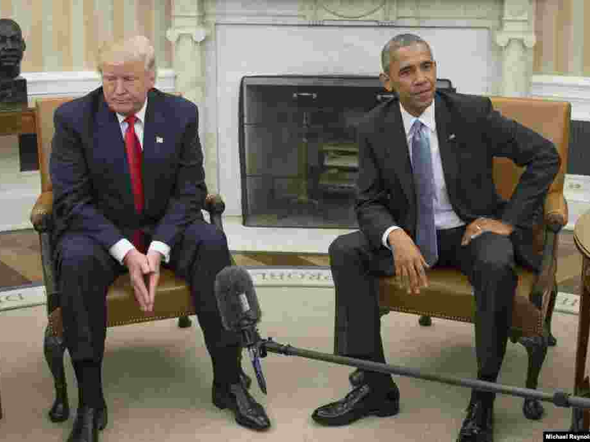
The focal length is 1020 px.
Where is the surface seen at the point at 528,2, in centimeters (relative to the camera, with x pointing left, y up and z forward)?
(-120, 112, 526)

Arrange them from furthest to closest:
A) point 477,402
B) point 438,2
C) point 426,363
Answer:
point 438,2 → point 426,363 → point 477,402

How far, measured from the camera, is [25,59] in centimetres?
548

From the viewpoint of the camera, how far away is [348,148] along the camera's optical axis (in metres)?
5.60

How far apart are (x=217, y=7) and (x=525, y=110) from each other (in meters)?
2.42

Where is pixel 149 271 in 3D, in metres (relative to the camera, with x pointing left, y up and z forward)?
(0.44, -0.15, 3.12)

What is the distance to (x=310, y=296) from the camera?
443 cm

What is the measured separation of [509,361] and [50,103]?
6.16 feet

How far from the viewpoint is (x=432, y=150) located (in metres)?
3.29

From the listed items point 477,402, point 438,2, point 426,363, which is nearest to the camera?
point 477,402

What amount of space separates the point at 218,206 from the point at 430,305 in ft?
2.80

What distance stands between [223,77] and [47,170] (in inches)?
85.5

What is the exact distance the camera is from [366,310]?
3.13 metres

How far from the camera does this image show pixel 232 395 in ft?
10.5

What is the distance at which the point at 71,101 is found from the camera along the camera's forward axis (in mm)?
3440

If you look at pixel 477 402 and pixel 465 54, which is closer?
pixel 477 402

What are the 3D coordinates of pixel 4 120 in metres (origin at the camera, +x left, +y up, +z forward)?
(1.42, 0.49, 4.99)

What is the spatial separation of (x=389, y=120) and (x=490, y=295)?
27.0 inches

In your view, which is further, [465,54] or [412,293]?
[465,54]

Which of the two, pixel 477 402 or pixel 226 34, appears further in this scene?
pixel 226 34

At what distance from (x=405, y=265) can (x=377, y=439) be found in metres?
0.53

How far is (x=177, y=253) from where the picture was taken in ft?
10.7

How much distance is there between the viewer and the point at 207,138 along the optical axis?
5653mm
